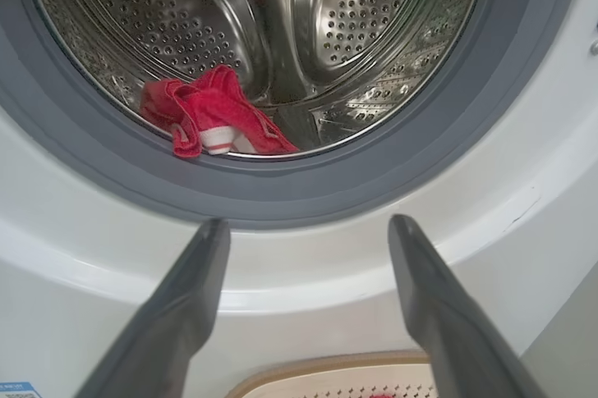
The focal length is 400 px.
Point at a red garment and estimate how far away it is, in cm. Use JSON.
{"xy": [203, 111], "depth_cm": 34.0}
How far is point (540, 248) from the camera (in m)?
0.345
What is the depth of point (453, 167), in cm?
30.2
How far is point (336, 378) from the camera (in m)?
0.415
